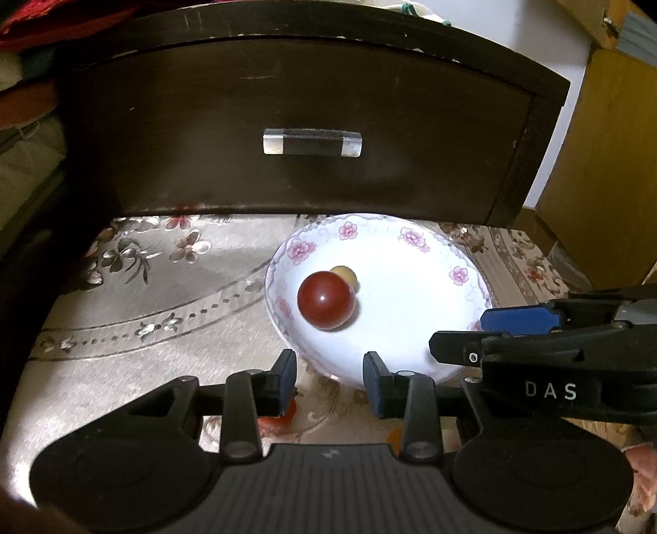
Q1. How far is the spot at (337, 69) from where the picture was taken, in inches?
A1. 9.0in

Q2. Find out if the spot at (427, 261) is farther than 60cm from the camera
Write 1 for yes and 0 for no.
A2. 0

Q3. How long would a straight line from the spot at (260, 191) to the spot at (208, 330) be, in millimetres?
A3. 154mm

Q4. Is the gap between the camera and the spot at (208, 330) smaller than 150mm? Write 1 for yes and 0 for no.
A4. 0

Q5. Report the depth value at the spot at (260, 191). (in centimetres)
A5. 30.7cm

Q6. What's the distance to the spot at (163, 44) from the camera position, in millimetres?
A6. 187mm

